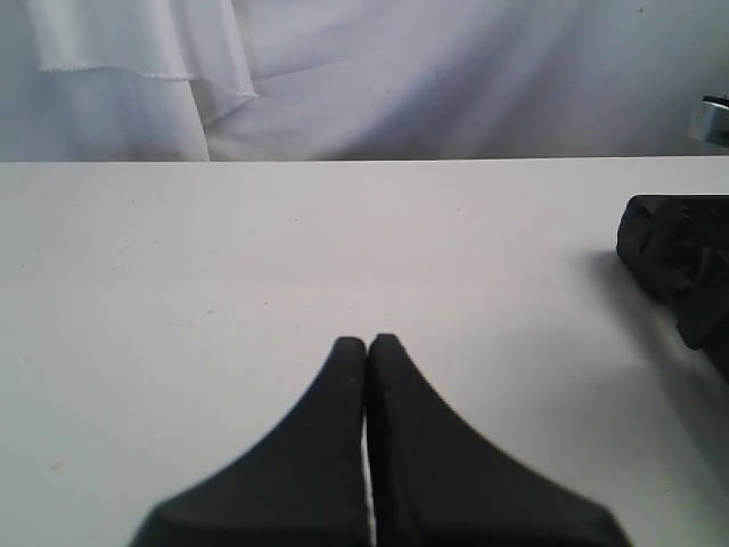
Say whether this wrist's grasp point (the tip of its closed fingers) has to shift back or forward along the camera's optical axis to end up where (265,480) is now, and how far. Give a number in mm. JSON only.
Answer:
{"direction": "back", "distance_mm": 56}

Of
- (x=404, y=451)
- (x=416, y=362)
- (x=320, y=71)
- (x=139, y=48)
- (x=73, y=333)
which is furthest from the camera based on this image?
(x=320, y=71)

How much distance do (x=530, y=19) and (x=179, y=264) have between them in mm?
598

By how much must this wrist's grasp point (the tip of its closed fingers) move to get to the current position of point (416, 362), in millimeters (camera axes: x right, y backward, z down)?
(35, -259, 46)

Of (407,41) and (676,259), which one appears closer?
(676,259)

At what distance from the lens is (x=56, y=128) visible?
0.85 metres

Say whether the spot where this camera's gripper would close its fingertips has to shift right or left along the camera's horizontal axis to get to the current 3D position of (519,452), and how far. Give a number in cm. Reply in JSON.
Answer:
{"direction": "right", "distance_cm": 8.7}

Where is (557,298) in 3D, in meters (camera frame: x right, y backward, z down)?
(0.151, -0.436, 0.038)

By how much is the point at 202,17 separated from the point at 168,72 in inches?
3.52

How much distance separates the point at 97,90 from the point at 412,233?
562 mm

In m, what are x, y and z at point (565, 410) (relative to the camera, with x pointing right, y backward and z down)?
(0.123, -0.342, 0.098)

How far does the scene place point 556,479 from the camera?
0.993 feet

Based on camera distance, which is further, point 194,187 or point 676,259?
point 194,187

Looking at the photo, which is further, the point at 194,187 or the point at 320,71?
the point at 320,71

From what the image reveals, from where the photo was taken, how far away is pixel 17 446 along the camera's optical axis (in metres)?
0.33

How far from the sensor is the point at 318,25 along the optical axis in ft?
2.66

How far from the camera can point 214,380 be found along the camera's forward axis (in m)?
0.37

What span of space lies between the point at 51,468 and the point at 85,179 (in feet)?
1.36

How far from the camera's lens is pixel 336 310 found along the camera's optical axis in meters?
0.43

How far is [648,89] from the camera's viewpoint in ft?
2.73

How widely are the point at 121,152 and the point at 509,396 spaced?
2.433ft

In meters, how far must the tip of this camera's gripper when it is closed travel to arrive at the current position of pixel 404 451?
0.05

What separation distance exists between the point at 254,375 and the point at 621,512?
226mm

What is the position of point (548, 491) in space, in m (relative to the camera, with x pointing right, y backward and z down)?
(0.020, -0.062, 0.026)

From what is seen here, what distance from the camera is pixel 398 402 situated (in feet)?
0.28

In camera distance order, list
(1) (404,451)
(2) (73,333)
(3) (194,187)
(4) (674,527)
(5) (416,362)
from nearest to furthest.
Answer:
(1) (404,451), (4) (674,527), (5) (416,362), (2) (73,333), (3) (194,187)

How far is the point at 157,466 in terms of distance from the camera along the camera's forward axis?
0.32 metres
